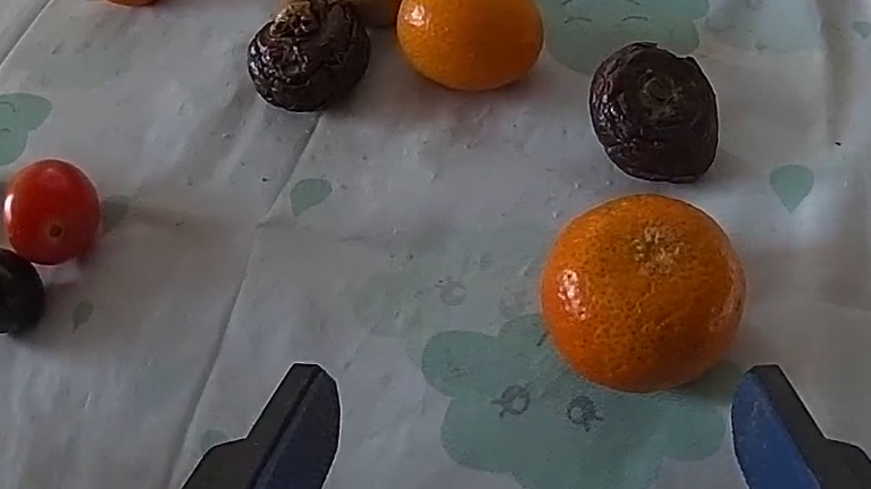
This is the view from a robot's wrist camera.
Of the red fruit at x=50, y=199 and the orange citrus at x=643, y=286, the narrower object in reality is the red fruit.
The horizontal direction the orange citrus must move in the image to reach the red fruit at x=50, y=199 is left.
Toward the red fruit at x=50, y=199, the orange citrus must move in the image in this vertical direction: up.
